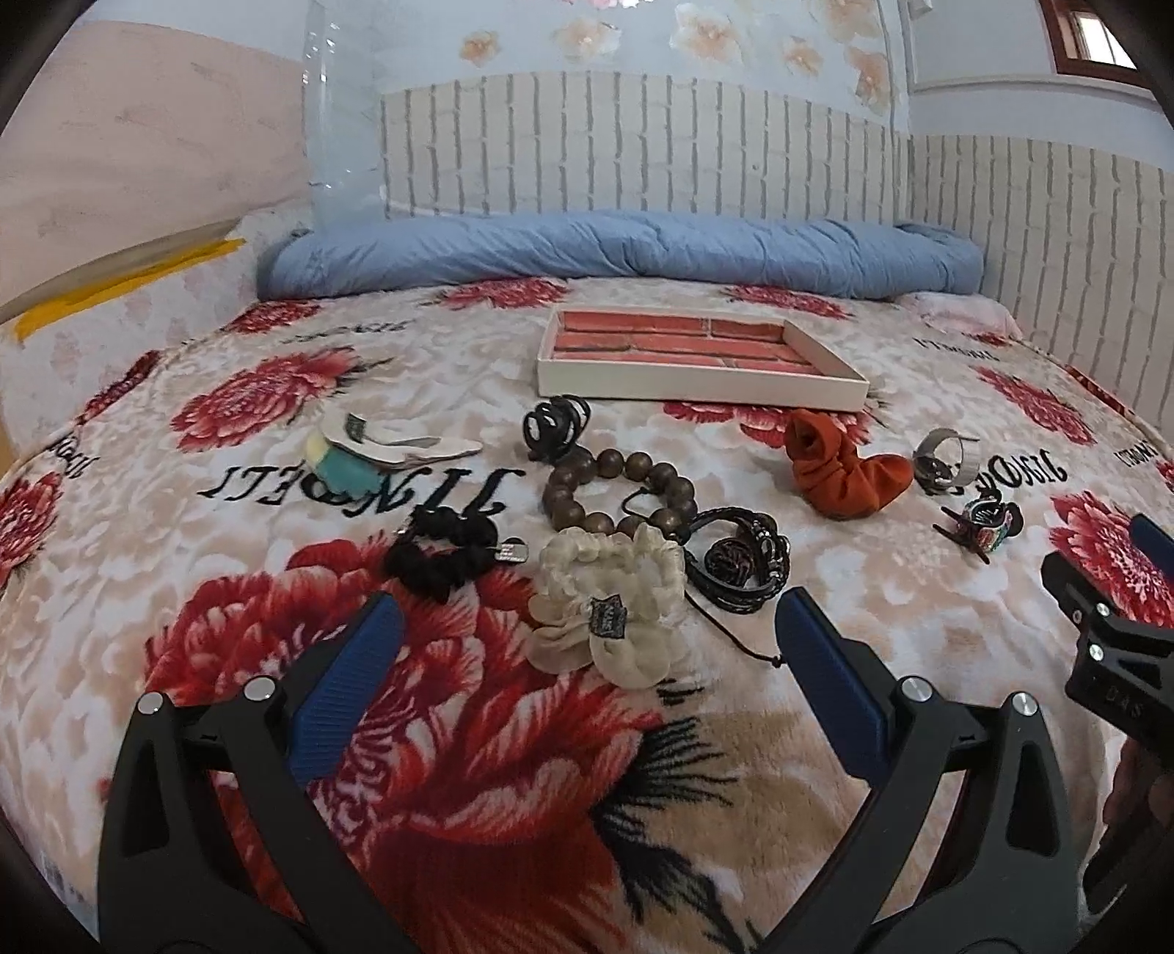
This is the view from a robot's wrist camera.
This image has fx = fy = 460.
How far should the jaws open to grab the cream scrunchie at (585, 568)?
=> 64mm
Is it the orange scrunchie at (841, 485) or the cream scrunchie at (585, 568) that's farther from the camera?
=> The orange scrunchie
